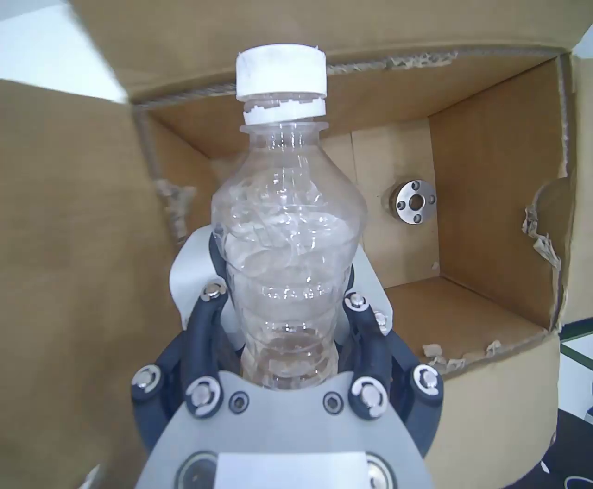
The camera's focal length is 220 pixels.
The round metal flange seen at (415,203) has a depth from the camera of 26.6 cm.
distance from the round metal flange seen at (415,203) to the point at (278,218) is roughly 24.6 cm
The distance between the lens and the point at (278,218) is 8.1 cm.
